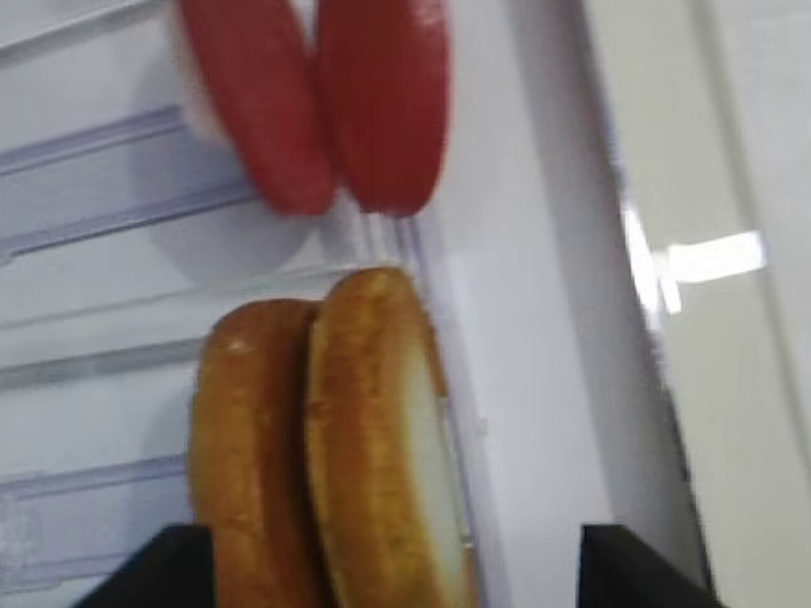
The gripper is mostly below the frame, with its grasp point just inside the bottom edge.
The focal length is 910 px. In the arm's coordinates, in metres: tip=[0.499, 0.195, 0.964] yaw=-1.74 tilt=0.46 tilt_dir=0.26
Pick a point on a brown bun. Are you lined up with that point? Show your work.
Brown bun: pixel (379, 460)
Spot straight below the gripper: (458, 530)
Offset right in the image ≈ -0.013 m
Offset up in the image ≈ 0.015 m
Image right, in the arm's axes = (cos(yaw), sin(yaw)) = (cos(-1.74), sin(-1.74)) = (-0.168, -0.986)
Image up, in the arm's axes = (-sin(yaw), cos(yaw)) = (0.986, -0.168)
Move = offset right × image right + offset up × image up = -0.013 × (-0.168, -0.986) + 0.015 × (0.986, -0.168) = (0.017, 0.010) m
Goal = tip + move = (0.499, 0.195) + (0.017, 0.010) = (0.516, 0.205) m
Distance to move = √(0.017² + 0.010²) = 0.01972 m
Lined up (within 0.02 m)? 0.01972 < 0.02, so yes
